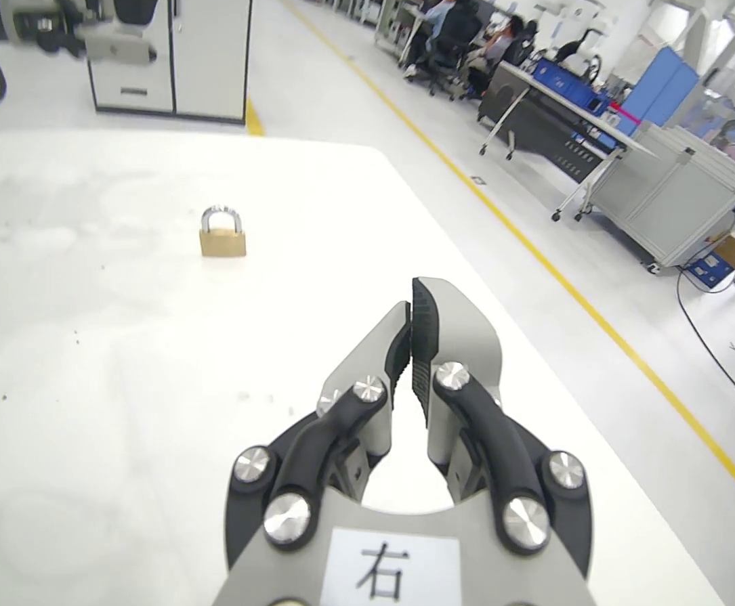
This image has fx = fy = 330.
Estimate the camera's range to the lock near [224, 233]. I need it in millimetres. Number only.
356
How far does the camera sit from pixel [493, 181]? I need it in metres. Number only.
2.443
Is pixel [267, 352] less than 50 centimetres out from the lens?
yep
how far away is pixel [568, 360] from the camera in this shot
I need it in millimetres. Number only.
1375
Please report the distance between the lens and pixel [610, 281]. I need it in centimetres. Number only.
191.1
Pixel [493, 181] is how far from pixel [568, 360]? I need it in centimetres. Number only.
162.6
